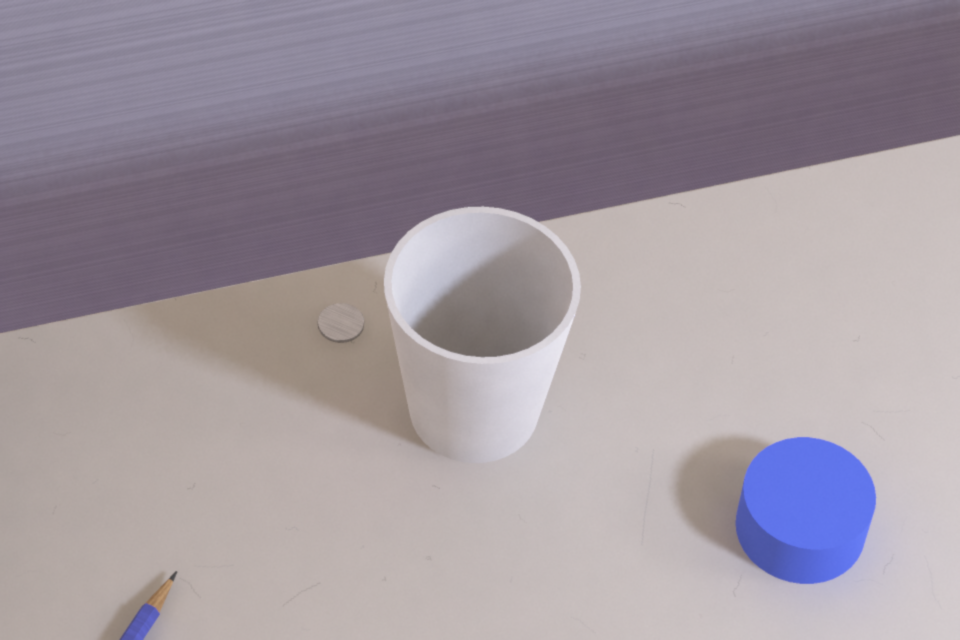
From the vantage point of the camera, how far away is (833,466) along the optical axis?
3.357 feet

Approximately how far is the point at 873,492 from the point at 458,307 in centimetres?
18.5

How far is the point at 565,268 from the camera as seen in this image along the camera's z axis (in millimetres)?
1007

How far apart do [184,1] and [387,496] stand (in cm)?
48.9

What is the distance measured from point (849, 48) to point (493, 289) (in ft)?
2.179

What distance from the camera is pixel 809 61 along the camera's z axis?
1646mm

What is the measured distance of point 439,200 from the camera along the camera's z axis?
1.650 m

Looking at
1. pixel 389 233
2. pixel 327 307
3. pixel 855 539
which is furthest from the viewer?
pixel 389 233

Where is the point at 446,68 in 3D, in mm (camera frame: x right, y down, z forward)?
(-20, -152, 1548)

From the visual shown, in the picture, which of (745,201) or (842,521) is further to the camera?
(745,201)

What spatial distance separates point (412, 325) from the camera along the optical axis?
40.84 inches

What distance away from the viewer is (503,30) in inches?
60.46

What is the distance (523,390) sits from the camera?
1002mm

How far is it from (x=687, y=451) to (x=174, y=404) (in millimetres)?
213

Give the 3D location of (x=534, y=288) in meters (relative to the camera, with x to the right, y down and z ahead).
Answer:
(0.022, -0.013, 1.034)

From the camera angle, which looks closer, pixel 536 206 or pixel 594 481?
pixel 594 481

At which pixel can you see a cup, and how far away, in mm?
[479,311], 1056 mm

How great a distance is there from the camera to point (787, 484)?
1017 millimetres
